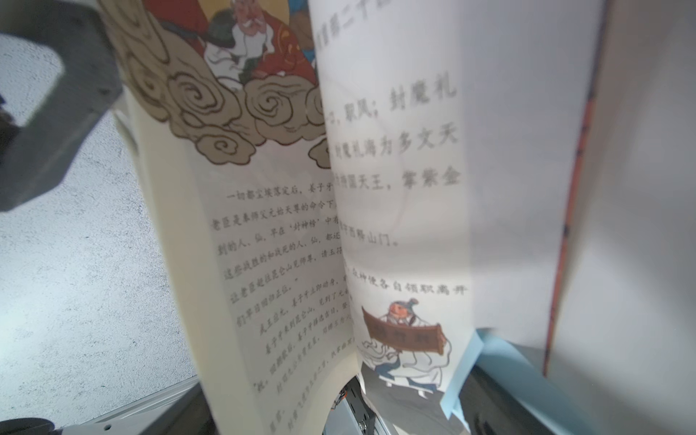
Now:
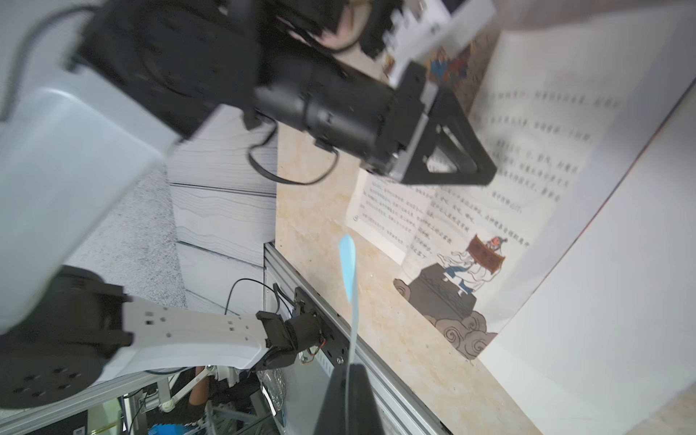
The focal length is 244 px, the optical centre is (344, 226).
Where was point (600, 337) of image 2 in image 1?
out of view
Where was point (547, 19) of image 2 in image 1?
out of view
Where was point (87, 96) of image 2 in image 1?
out of view
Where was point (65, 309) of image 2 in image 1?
out of view
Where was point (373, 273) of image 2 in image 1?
hidden
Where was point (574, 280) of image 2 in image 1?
out of view
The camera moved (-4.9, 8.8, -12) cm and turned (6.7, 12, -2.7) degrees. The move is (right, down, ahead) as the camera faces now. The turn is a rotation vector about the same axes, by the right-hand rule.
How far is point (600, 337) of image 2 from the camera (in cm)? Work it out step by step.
Match in image 1: out of view, so can't triangulate
Estimated depth ≈ 17.5 cm
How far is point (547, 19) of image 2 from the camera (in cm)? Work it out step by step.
Match in image 1: out of view, so can't triangulate
Estimated depth ≈ 17.6 cm
